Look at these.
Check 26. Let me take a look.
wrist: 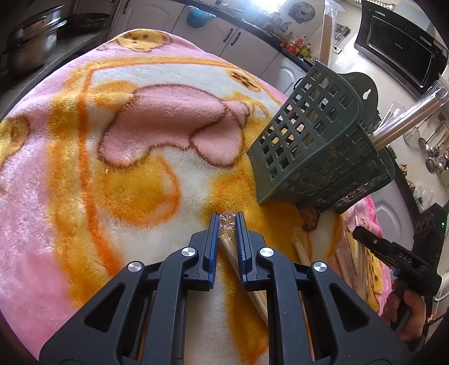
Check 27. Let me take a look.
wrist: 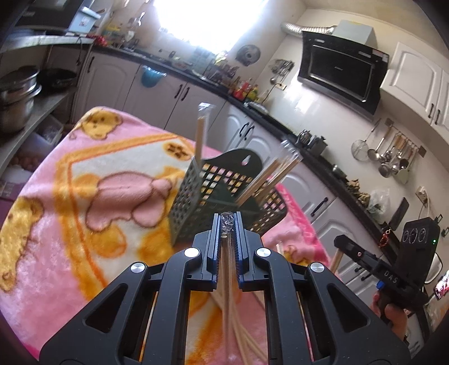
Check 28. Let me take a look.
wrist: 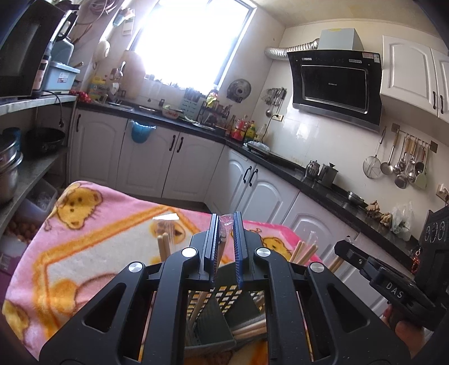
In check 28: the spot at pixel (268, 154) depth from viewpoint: 113.1 centimetres
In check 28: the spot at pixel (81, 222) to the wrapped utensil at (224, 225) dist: 36.6 centimetres
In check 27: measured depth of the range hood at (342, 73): 97.7 centimetres
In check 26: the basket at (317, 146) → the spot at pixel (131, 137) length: 13.8 centimetres
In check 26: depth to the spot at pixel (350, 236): 21.3 centimetres
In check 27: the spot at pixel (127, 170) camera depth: 31.6 centimetres
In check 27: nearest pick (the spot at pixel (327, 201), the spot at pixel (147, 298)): the spot at pixel (147, 298)
